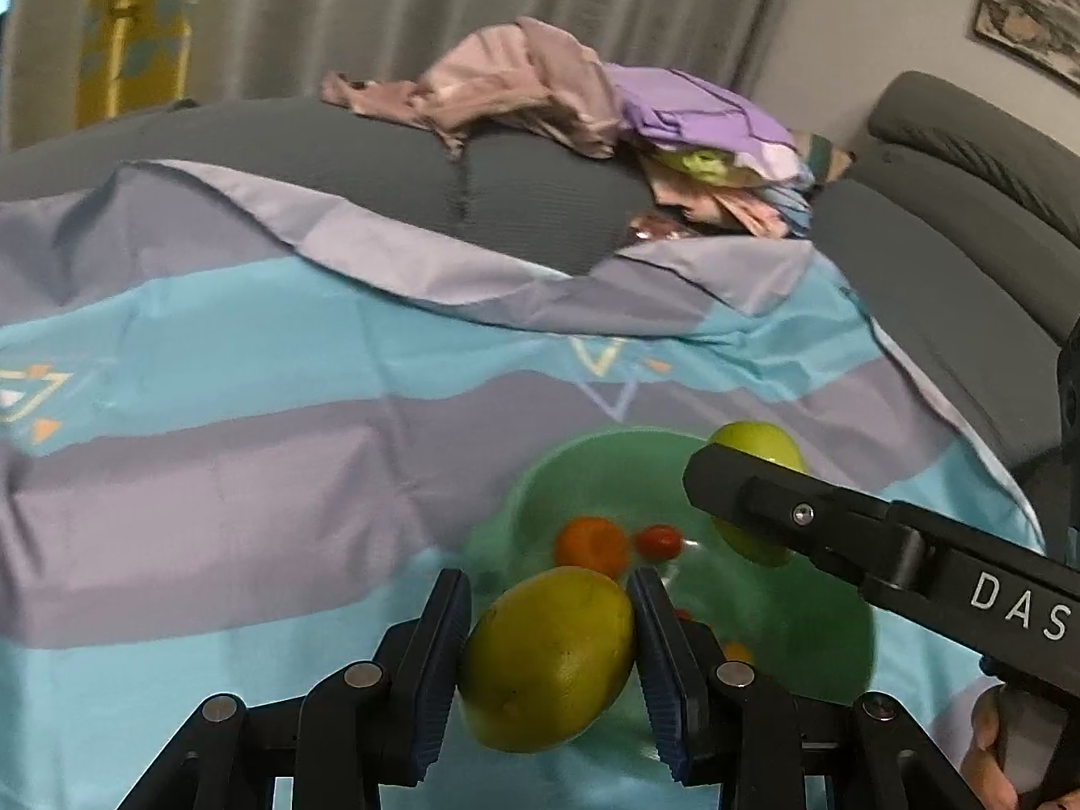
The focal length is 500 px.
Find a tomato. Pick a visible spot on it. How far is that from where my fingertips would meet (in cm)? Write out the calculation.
Where the fingertips would meet: pixel (550, 581), depth ≈ 13.1 cm
Tomato: pixel (592, 542), depth ≈ 27.5 cm
Forward = object depth - fingertip depth = 27.5 - 13.1 = 14.4 cm
Right of the fingertips ≈ 2.3 cm
Down from the fingertips ≈ 1.6 cm
Straight-line distance = √(forward² + right² + down²) = √(14.4² + 2.3² + 1.6²) = 14.7 cm
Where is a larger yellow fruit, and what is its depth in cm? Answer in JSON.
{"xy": [547, 659], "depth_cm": 9.1}
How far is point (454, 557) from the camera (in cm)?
24.9
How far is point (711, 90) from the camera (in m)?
0.569
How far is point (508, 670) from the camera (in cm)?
9.1
